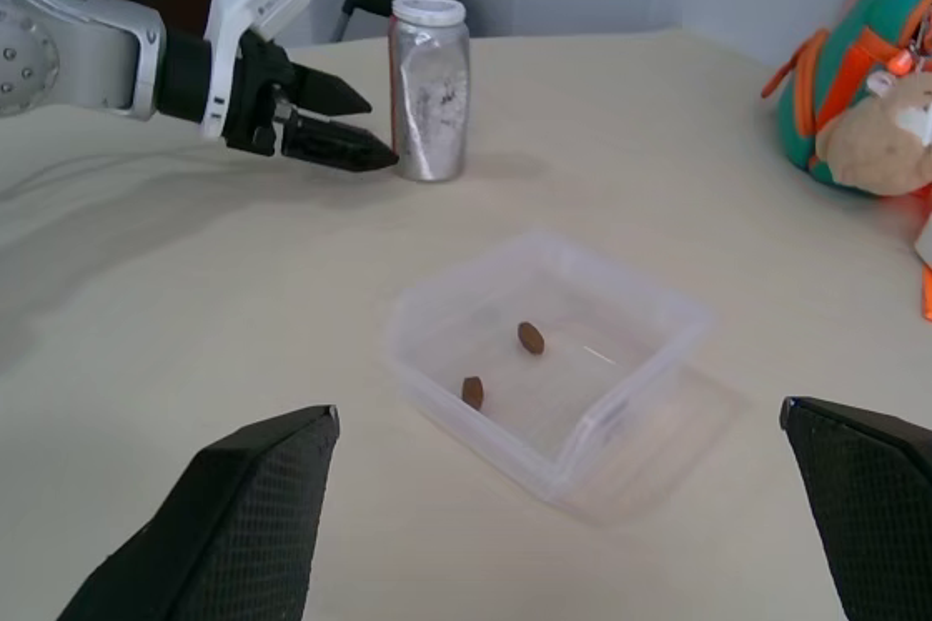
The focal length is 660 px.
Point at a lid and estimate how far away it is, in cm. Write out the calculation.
Pixel: (425, 10)
Edges: (393, 10), (465, 10)
Apparent size = 465 - 393 = 72 px
Real size ≈ 4.5 cm
Distance from the camera = focal length · real size / apparent size = 660 · 4.5 / 72 = 41.2 cm
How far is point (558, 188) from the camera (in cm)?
47.4
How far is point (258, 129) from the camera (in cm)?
39.2
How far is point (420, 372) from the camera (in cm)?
30.8
